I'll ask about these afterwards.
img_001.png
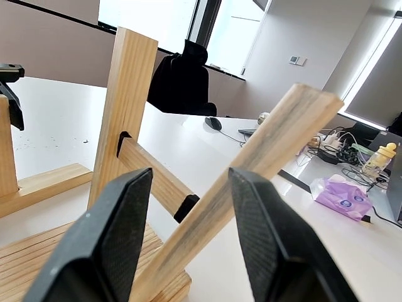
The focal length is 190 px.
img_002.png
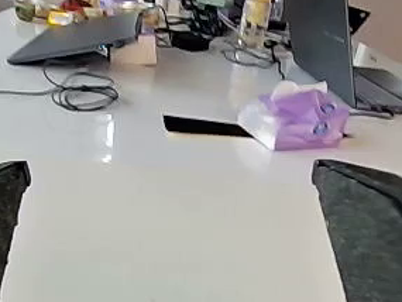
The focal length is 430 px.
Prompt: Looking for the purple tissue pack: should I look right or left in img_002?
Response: right

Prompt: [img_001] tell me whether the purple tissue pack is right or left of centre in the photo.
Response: right

